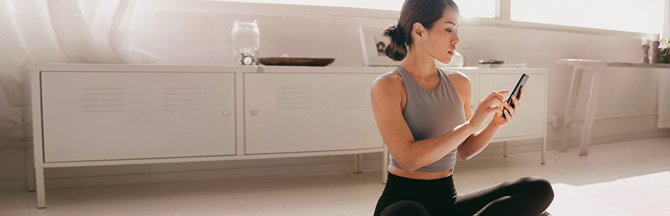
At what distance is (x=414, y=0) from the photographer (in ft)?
4.43

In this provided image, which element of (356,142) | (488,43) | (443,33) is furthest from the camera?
(488,43)

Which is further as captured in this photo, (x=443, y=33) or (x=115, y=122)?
(x=115, y=122)

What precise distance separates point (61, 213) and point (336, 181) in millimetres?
1245

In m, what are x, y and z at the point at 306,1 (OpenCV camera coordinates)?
(-0.15, -0.58, 2.85)

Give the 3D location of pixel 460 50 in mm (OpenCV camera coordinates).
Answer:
(781, -359, 3249)

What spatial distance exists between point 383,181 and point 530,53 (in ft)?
5.33

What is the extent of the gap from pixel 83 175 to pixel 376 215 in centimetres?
172

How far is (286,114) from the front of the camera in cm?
236

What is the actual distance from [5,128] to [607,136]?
12.9 feet

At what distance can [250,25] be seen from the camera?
2467mm

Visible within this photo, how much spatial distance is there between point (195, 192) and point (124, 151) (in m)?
0.40

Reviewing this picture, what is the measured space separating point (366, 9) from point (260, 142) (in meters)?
1.08

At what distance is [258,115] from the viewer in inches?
91.3

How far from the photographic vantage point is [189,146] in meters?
2.24

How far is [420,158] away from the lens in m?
1.25

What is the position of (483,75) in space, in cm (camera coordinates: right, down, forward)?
(80, -17, 280)

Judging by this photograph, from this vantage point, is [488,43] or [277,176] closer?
[277,176]

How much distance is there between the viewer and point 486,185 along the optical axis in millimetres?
2559

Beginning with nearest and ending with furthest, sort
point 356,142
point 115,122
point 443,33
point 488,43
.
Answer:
point 443,33 → point 115,122 → point 356,142 → point 488,43

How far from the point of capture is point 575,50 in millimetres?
3822

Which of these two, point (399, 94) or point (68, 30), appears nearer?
point (399, 94)

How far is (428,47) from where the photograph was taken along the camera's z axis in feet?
4.48
